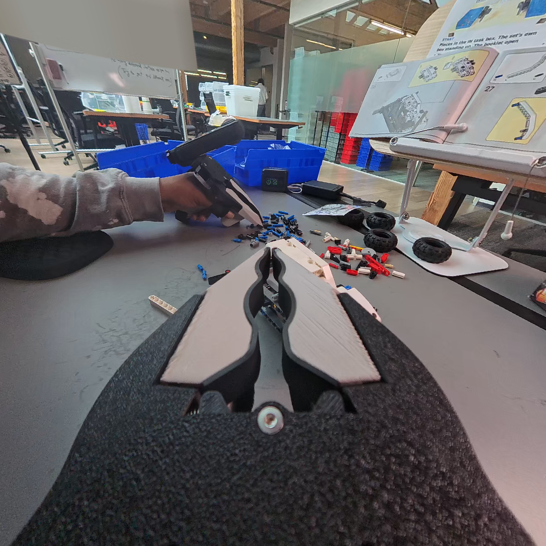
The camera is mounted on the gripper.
is the camera less than 330 mm away from the surface at x=384, y=211
no
By what amount is the surface at x=141, y=106 deeper than the surface at x=180, y=190 in mm?
Something like 1965 mm.
Find the depth of the surface at x=250, y=394. Report lengths in mm.
Approximately 190 mm.
What's the depth to the surface at x=341, y=8 in mm?
Its depth is about 4015 mm.
In this picture, how far from the camera is the surface at x=88, y=176 in mm?
I'd say 336 mm.
